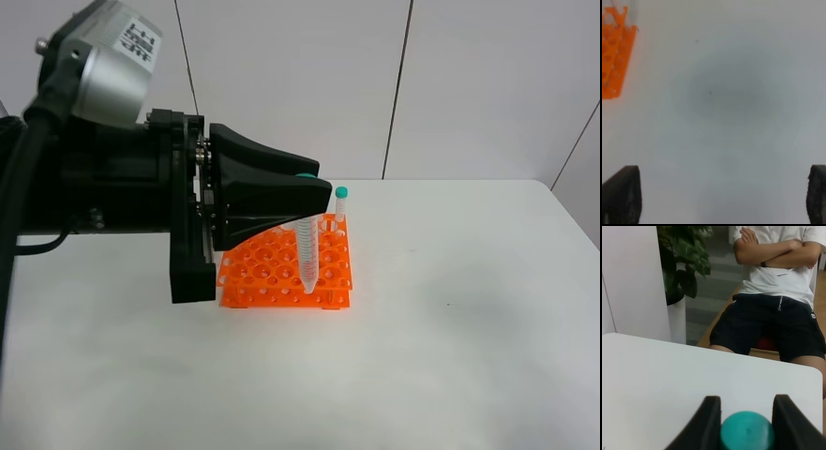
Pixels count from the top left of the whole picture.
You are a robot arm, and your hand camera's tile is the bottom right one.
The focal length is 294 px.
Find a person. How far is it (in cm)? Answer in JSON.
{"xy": [775, 299], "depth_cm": 110.4}
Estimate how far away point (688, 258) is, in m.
1.275
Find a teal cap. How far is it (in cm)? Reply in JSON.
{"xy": [746, 437], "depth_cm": 10.8}
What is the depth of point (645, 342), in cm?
74.0
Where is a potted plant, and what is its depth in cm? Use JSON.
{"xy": [688, 282], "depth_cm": 144.8}
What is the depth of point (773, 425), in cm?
11.4
